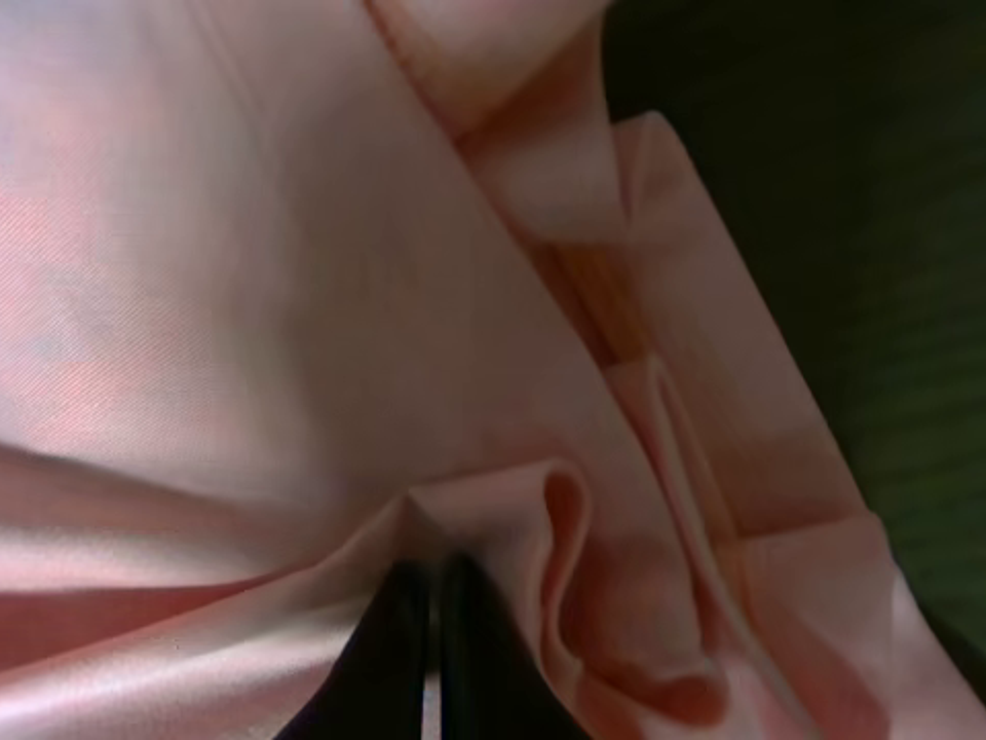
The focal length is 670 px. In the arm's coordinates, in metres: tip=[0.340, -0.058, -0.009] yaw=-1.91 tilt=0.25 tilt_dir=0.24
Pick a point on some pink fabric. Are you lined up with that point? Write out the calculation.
Pink fabric: pixel (198, 373)
Where the gripper would land: (437, 598)
Gap right in the picture ≈ -0.035 m
Gap up in the picture ≈ 0.033 m
Picture right, in the arm's axes = (cos(yaw), sin(yaw)) = (cos(-1.91), sin(-1.91)) = (-0.333, -0.943)
Picture up, in the arm's axes = (-sin(yaw), cos(yaw)) = (0.943, -0.333)
Move = gap right × picture right + gap up × picture up = -0.035 × (-0.333, -0.943) + 0.033 × (0.943, -0.333) = (0.043, 0.022) m
New position = tip + move = (0.340, -0.058) + (0.043, 0.022) = (0.383, -0.036) m
Distance to move = √(0.043² + 0.022²) = 0.048 m
Lined up (within 0.02 m)? 0.048 ≥ 0.02, so no
